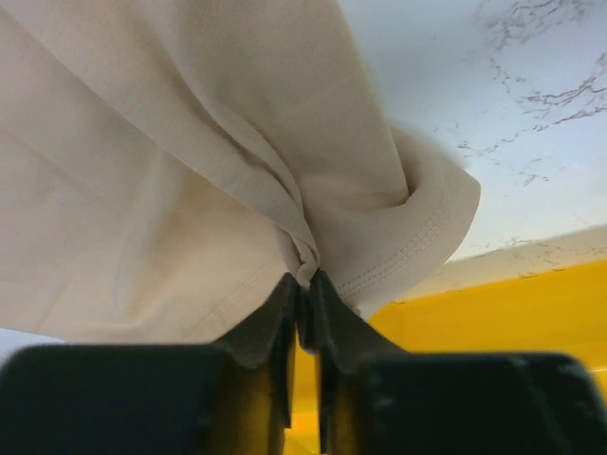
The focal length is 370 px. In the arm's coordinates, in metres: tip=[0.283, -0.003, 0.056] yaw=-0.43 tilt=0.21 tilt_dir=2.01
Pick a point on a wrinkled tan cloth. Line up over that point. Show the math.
Wrinkled tan cloth: at (180, 135)
Where the gripper would land: (309, 252)
Offset right in the image ~ -0.059 m
Offset up in the image ~ 0.037 m
Image right, in the arm's axes = (cos(yaw), sin(yaw)) = (cos(-0.43), sin(-0.43)) = (0.909, -0.417)
Image up, in the arm's axes = (-sin(yaw), cos(yaw)) = (0.417, 0.909)
Move = offset right * image right + offset up * image up = -0.059 * (0.909, -0.417) + 0.037 * (0.417, 0.909) = (-0.038, 0.058) m
New position = tip + move = (0.283, -0.003) + (-0.038, 0.058) = (0.245, 0.055) m
Length of the move = sqrt((-0.038)**2 + 0.058**2) = 0.069 m
Lined up to begin with (within 0.02 m)? 0.069 >= 0.02, so no
